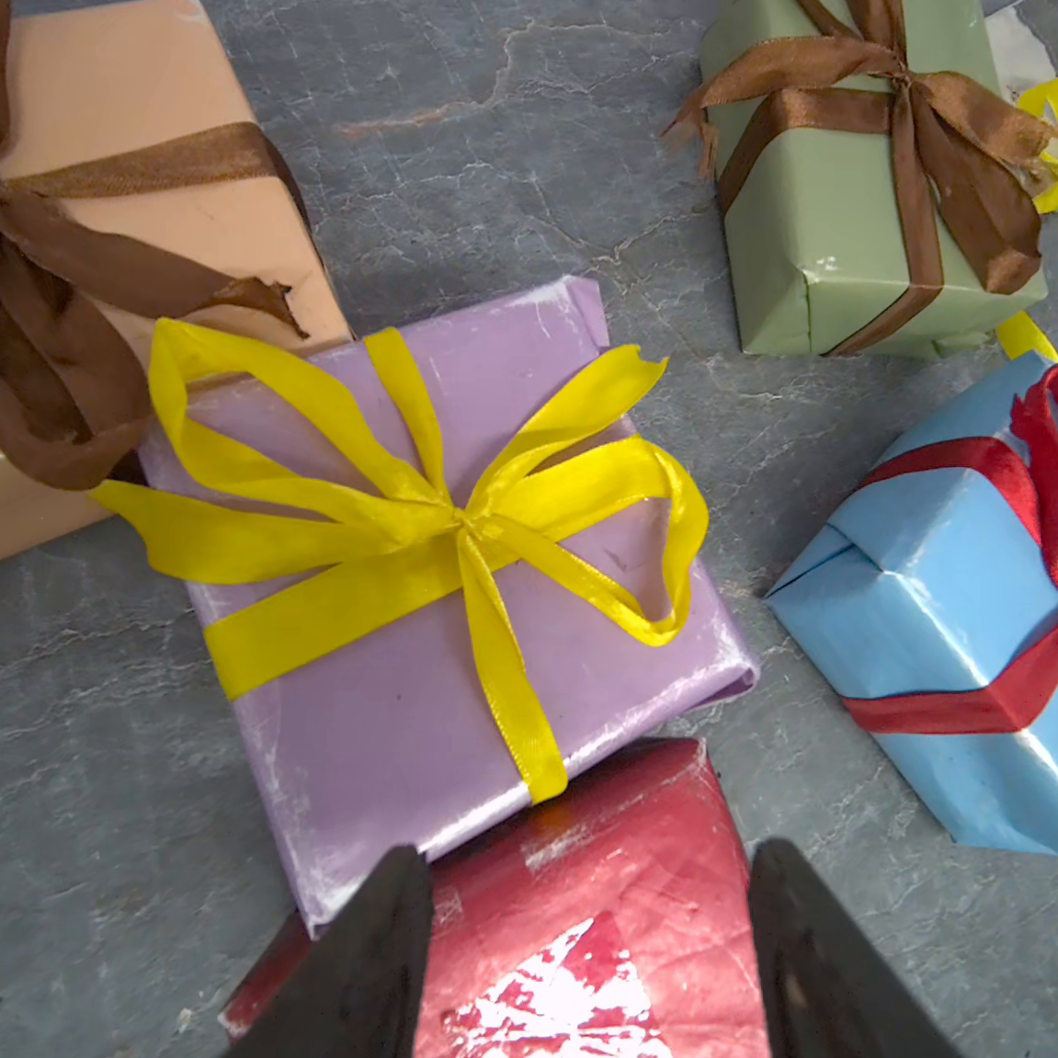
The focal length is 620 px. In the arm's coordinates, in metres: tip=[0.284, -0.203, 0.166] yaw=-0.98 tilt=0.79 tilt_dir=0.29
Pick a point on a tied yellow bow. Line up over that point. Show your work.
Tied yellow bow: pixel (395, 548)
Where the gripper would land: (497, 814)
Error right in the image ≈ -0.030 m
Error up in the image ≈ 0.062 m
Image right, in the arm's axes = (cos(yaw), sin(yaw)) = (cos(-0.98), sin(-0.98)) = (0.557, -0.830)
Image up, in the arm's axes = (-sin(yaw), cos(yaw)) = (0.830, 0.557)
Move = error right × image right + error up × image up = -0.030 × (0.557, -0.830) + 0.062 × (0.830, 0.557) = (0.035, 0.059) m
Goal = tip + move = (0.284, -0.203) + (0.035, 0.059) = (0.319, -0.144) m
Distance to move = √(0.035² + 0.059²) = 0.069 m
Lined up to begin with (within 0.02 m)? 0.069 ≥ 0.02, so no
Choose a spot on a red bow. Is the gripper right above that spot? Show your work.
Red bow: pixel (1051, 490)
Where the gripper would land: (497, 814)
Error right in the image ≈ 0.197 m
Error up in the image ≈ 0.098 m
Image right, in the arm's axes = (cos(yaw), sin(yaw)) = (cos(-0.98), sin(-0.98)) = (0.557, -0.830)
Image up, in the arm's axes = (-sin(yaw), cos(yaw)) = (0.830, 0.557)
Move = error right × image right + error up × image up = 0.197 × (0.557, -0.830) + 0.098 × (0.830, 0.557) = (0.191, -0.109) m
Goal = tip + move = (0.284, -0.203) + (0.191, -0.109) = (0.475, -0.312) m
Distance to move = √(0.191² + (-0.109)²) = 0.220 m
Lined up (within 0.02 m)? 0.220 ≥ 0.02, so no
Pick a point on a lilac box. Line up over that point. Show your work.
Lilac box: pixel (377, 751)
Where the gripper would land: (497, 814)
Error right in the image ≈ -0.032 m
Error up in the image ≈ 0.015 m
Image right, in the arm's axes = (cos(yaw), sin(yaw)) = (cos(-0.98), sin(-0.98)) = (0.557, -0.830)
Image up, in the arm's axes = (-sin(yaw), cos(yaw)) = (0.830, 0.557)
Move = error right × image right + error up × image up = -0.032 × (0.557, -0.830) + 0.015 × (0.830, 0.557) = (-0.005, 0.035) m
Goal = tip + move = (0.284, -0.203) + (-0.005, 0.035) = (0.279, -0.168) m
Distance to move = √((-0.005)² + 0.035²) = 0.035 m
Lined up to begin with (within 0.02 m)? 0.035 ≥ 0.02, so no
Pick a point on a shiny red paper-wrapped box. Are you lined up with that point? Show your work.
Shiny red paper-wrapped box: pixel (591, 981)
Where the gripper would land: (497, 814)
Error right in the image ≈ 0.026 m
Error up in the image ≈ -0.039 m
Image right, in the arm's axes = (cos(yaw), sin(yaw)) = (cos(-0.98), sin(-0.98)) = (0.557, -0.830)
Image up, in the arm's axes = (-sin(yaw), cos(yaw)) = (0.830, 0.557)
Move = error right × image right + error up × image up = 0.026 × (0.557, -0.830) + (-0.039) × (0.830, 0.557) = (-0.018, -0.043) m
Goal = tip + move = (0.284, -0.203) + (-0.018, -0.043) = (0.266, -0.246) m
Distance to move = √((-0.018)² + (-0.043)²) = 0.047 m
Lined up (within 0.02 m)? 0.047 ≥ 0.02, so no
